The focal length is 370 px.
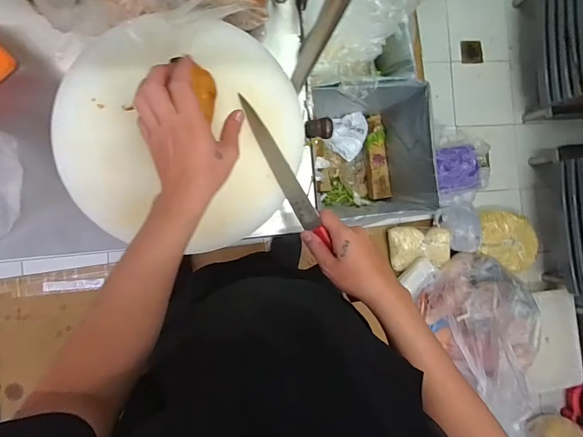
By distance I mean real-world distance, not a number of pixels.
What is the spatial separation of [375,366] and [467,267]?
1307 mm

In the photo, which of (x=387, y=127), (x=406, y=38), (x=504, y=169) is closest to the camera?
(x=406, y=38)

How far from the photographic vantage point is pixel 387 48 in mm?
991

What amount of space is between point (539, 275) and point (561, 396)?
2.044 ft

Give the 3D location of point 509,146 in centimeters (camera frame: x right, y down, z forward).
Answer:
(102.6, -34.1, 170.8)

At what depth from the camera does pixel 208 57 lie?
1.751 feet

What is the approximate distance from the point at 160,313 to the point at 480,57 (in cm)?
183.8

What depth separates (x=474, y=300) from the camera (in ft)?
4.940

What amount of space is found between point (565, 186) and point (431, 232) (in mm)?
545

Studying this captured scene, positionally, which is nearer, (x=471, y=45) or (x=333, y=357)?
(x=333, y=357)

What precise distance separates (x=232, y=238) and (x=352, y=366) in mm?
271

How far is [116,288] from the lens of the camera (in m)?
0.398

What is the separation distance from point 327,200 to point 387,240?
44.0 cm

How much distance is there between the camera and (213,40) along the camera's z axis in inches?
20.85

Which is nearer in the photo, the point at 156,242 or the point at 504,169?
the point at 156,242

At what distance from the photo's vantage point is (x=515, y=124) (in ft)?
5.670

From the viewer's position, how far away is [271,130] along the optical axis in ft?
1.749

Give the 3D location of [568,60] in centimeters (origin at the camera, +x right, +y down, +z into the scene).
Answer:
(106.3, -60.7, 137.2)

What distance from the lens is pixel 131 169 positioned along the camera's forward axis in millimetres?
547

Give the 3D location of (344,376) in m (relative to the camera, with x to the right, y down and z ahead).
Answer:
(0.046, 0.137, 0.329)

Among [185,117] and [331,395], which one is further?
[185,117]

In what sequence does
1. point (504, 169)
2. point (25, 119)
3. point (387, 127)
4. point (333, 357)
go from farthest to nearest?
point (504, 169) > point (387, 127) > point (25, 119) > point (333, 357)

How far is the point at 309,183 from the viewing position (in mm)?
682
